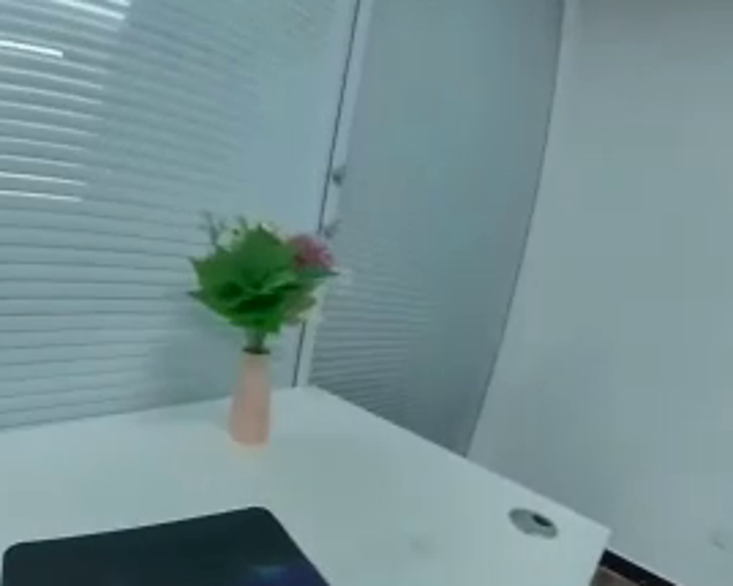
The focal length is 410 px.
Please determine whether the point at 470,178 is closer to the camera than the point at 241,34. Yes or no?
No.
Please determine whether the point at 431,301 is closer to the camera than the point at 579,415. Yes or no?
Yes.
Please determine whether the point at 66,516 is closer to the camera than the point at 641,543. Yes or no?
Yes.
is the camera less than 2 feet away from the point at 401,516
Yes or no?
Yes.
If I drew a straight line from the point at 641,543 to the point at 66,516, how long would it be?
Looks like 6.8 feet.
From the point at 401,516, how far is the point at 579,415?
It's about 5.0 feet.
